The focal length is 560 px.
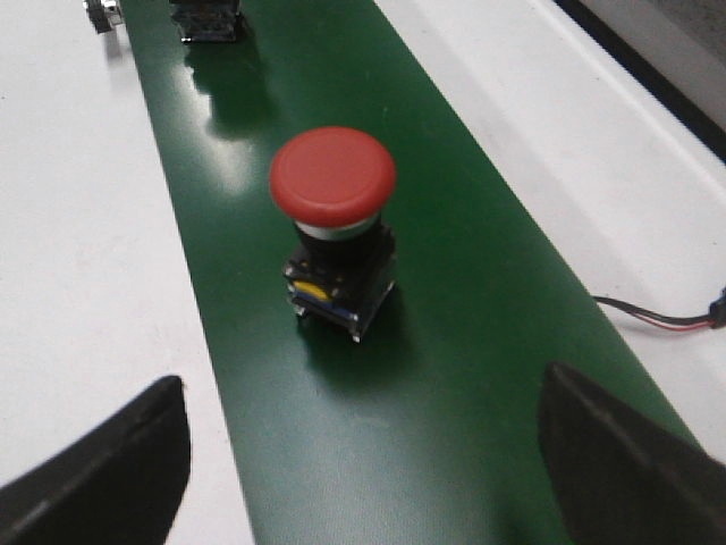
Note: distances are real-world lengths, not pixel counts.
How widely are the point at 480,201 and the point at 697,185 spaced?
0.588 feet

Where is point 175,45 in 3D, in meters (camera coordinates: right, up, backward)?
(-0.106, 0.122, -0.323)

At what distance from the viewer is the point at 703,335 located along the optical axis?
28.5 centimetres

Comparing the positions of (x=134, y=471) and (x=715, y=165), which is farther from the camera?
(x=715, y=165)

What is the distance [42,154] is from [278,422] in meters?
0.28

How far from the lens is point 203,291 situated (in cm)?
23.1

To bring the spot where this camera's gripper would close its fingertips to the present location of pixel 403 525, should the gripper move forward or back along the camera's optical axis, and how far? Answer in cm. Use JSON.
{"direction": "forward", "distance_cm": 6.0}

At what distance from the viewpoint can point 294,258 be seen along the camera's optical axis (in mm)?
201

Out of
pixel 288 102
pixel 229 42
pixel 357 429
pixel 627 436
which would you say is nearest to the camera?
pixel 627 436

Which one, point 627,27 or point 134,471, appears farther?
point 627,27

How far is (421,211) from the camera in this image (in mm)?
250

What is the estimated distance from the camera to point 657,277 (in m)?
0.31

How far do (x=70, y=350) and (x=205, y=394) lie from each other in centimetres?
7.7

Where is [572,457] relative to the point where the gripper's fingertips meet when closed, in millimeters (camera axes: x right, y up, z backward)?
(35, -3, 17)

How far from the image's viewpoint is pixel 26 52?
43.7 centimetres

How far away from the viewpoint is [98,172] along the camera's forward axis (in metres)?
0.36

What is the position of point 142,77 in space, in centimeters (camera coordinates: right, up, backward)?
(-11.9, 9.9, -30.8)

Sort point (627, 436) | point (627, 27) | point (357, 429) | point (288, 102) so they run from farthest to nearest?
point (627, 27), point (288, 102), point (357, 429), point (627, 436)

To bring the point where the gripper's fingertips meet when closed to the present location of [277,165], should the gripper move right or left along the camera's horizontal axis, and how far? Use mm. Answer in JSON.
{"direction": "left", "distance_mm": 28}

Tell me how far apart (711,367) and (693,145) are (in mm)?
161

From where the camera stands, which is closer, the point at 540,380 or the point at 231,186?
the point at 540,380

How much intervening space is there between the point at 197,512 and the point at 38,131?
0.936ft

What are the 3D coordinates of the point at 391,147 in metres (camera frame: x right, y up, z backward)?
(0.016, 0.055, -0.274)

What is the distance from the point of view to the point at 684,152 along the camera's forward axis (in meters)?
0.36

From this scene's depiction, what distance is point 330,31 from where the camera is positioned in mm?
327

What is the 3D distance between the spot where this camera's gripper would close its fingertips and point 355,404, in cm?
8.6

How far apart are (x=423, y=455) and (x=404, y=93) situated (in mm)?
187
